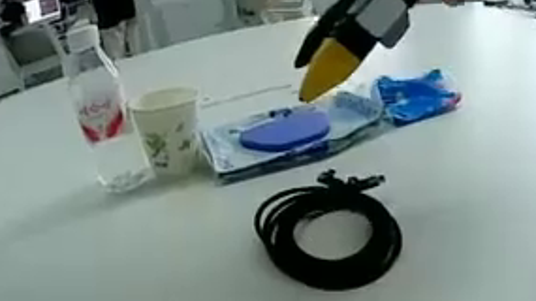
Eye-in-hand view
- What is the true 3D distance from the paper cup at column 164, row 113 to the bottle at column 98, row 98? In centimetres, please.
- 6.7 centimetres
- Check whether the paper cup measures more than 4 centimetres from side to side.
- Yep
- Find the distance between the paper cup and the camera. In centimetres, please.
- 37.2 centimetres
